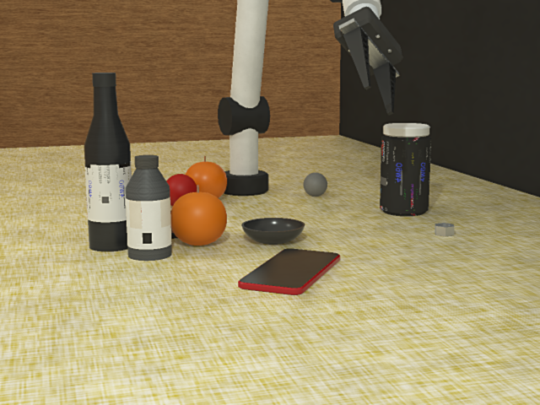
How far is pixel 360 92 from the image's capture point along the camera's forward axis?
2.148m

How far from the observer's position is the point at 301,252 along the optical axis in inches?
39.78

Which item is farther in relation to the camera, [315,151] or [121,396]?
[315,151]

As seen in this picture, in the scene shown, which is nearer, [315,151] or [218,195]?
[218,195]

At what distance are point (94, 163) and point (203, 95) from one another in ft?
9.491

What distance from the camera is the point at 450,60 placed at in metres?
1.675

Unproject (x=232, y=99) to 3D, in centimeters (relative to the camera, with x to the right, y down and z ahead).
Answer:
(-6.6, -18.0, 140.0)

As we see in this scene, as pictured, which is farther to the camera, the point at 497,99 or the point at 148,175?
the point at 497,99

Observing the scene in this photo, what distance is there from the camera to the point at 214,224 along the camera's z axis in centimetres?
105.2

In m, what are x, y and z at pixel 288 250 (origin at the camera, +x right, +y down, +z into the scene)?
(0.024, 0.061, 1.023)

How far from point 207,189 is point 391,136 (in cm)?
31.8

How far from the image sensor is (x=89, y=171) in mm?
1035

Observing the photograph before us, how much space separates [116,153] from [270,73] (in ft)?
9.657

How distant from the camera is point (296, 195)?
142.4cm

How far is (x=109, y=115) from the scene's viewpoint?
1029 mm

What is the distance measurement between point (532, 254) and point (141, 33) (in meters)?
3.034

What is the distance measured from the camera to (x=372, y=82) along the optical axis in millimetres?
2069
